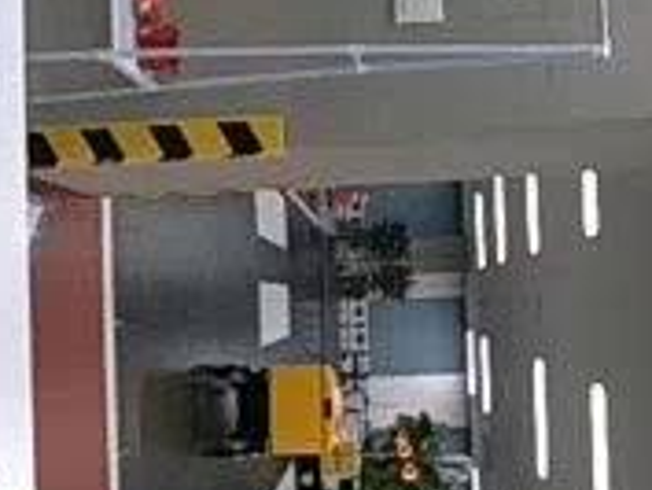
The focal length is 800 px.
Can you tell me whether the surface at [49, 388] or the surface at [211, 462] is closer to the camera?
surface at [49, 388]

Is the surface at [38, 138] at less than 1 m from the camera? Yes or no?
no

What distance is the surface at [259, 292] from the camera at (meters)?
6.72

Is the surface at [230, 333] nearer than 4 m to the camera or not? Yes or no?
no

